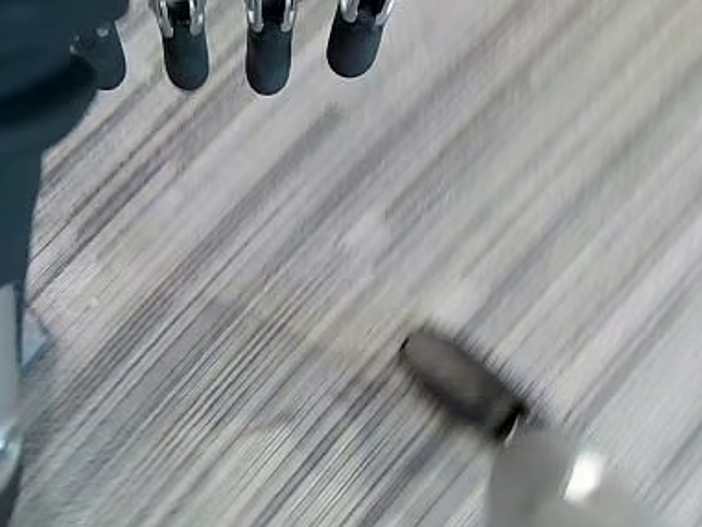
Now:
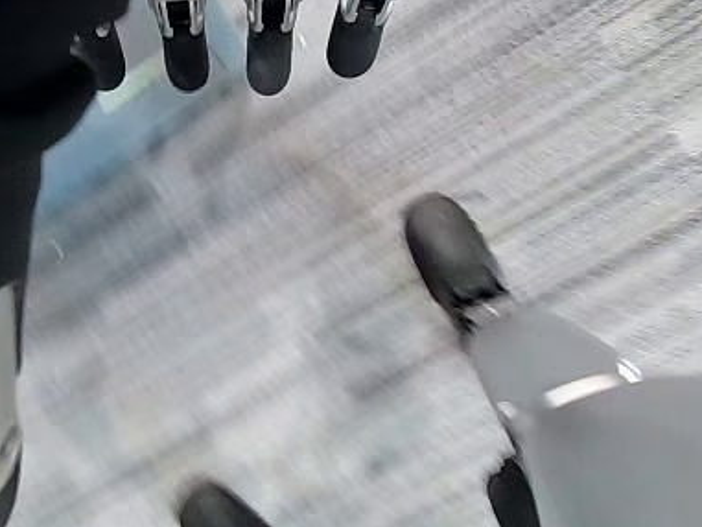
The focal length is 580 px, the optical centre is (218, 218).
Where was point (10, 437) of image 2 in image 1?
on the gripper
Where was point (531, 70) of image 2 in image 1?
[278, 285]
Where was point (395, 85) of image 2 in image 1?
[165, 327]
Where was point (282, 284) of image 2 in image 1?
out of view
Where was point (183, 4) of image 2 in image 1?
on the gripper
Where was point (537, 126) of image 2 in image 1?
[299, 335]
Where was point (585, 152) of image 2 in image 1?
[347, 348]
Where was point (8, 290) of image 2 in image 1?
on the gripper
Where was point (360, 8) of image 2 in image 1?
on the gripper
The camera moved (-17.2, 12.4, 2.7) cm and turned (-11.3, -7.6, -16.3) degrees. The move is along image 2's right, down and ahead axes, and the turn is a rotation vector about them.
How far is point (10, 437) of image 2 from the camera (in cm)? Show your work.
Same point in image 1: it moves with the camera, so can't triangulate
Depth by eye ≈ 8.3 cm
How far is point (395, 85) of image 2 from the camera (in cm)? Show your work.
Same point in image 1: (165, 327)
Lens distortion: small
With the camera's turn undone = (165, 327) rotated by (11.3, 7.6, 16.3) degrees = (230, 204)
Parallax in x = 230 − 395 = -165 px
Pixels from centre = 230 − 218 = 12 px
Depth = (focal length × move right − pixels from centre × move ahead) ÷ parallax = (580 × (-17.2) − 12 × 2.7) ÷ (-165) = (-9976 − 32.4) ÷ (-165) = -10008.4 ÷ (-165) = 60.7 cm
